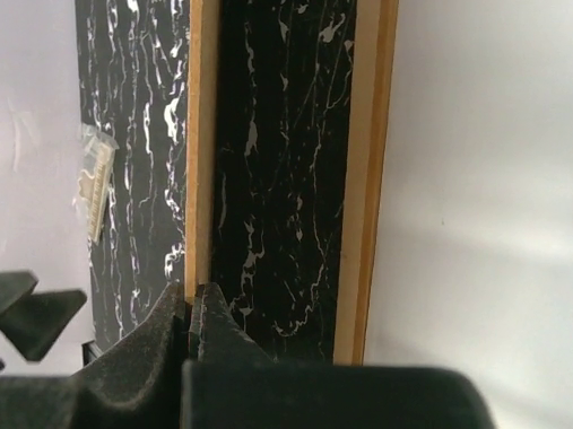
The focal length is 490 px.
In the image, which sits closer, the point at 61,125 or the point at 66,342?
the point at 61,125

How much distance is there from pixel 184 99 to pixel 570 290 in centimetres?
33.3

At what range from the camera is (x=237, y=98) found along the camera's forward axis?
0.382 meters

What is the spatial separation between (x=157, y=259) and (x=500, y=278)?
36.5 cm

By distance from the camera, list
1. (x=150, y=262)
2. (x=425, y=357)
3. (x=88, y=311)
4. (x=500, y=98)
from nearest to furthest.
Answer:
(x=500, y=98), (x=425, y=357), (x=150, y=262), (x=88, y=311)

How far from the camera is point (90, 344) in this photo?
0.749 meters

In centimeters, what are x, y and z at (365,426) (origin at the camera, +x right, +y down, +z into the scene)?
(0.5, 1.4, 3.2)

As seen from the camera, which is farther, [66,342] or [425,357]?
[66,342]

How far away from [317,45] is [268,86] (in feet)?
0.168

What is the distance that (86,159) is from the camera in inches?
23.09

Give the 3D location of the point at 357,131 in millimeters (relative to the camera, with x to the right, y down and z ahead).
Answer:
(37, -45, 278)

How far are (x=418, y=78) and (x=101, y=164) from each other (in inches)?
16.87

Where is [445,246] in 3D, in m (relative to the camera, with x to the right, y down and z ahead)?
(0.080, 0.017, 0.265)

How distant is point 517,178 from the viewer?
0.236 m

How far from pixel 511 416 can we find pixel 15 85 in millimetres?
650

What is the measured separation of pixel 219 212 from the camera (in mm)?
416

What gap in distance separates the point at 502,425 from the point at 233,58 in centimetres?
29.8

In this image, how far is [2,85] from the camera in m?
0.602

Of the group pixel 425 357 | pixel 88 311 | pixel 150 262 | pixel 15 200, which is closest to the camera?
pixel 425 357

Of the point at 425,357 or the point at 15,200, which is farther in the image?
the point at 15,200

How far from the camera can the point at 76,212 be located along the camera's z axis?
2.276 ft

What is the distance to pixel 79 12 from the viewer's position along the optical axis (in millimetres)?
608

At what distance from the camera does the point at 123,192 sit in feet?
1.867
